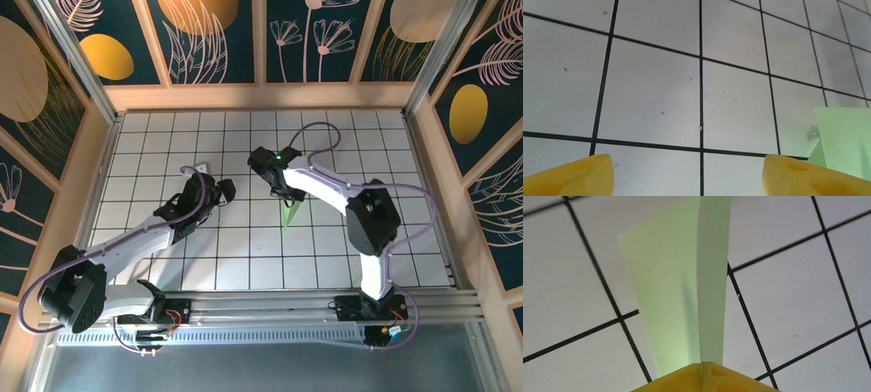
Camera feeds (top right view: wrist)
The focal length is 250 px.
Please say if the green paper at (854, 140) is on the left or right of the tool. Tell me briefly.
Answer: The green paper at (854, 140) lies to the gripper's right.
How far is the green paper at (854, 140) beyond where the jaws currently end, along the gripper axis? Give it in mm. Use a full sentence.
Answer: The remaining forward travel before the fingers are even with the green paper at (854, 140) is 135 mm.
